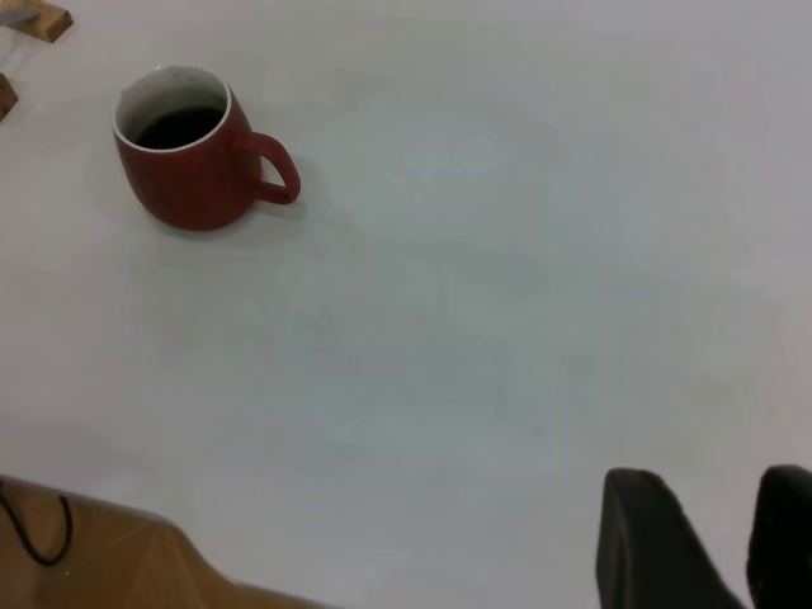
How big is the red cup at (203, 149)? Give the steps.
Physical size ≈ 11.3 cm
Edges: (174, 66), (229, 222)
Size in the image = √((229 − 174)² + (222 − 66)²) = 165 px
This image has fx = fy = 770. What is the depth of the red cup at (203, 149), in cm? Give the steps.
Distance = focal length × physical size / size in the image = 770 × 11.3 / 165 = 52.7 cm
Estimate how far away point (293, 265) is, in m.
0.557
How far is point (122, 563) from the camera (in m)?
1.382
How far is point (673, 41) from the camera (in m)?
0.673
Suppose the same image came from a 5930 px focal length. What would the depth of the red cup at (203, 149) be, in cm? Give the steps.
Distance = focal length × physical size / size in the image = 5930 × 11.3 / 165 = 406.1 cm
